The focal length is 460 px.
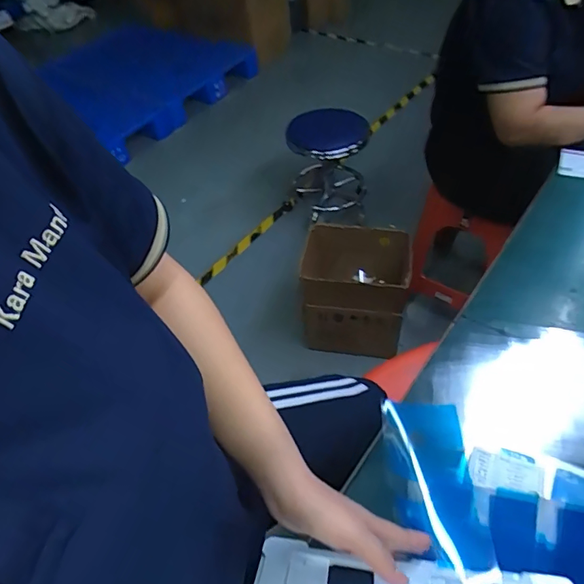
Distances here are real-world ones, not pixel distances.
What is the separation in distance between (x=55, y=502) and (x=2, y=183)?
0.134m

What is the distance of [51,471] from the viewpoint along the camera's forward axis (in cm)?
18.5

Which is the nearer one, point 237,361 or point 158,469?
point 158,469

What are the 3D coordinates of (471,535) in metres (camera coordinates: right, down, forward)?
(0.190, 0.258, 0.488)

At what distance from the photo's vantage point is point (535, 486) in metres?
0.501

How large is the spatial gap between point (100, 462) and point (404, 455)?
394 mm

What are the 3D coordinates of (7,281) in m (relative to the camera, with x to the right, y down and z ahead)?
(-0.116, -0.004, 0.188)

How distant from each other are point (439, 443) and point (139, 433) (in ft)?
1.370

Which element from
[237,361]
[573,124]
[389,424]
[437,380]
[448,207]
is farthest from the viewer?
[448,207]

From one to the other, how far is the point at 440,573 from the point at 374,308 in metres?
0.897

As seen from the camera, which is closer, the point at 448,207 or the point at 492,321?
the point at 492,321

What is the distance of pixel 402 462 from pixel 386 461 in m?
0.018

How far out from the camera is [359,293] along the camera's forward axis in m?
1.269

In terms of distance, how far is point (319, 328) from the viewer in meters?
1.428

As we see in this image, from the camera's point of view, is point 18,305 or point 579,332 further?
point 579,332

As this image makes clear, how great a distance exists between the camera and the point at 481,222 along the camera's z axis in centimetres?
121.4

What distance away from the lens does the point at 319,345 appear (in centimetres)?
148.8

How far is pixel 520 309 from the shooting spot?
697mm

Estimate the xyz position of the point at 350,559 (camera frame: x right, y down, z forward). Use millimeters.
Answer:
(56, 256, 441)

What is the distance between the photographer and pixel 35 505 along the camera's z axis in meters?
0.178

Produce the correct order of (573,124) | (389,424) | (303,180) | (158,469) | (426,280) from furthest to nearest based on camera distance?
(303,180) > (426,280) > (573,124) > (389,424) > (158,469)

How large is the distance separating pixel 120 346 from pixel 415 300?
1.380m

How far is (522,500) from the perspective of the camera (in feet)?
1.536
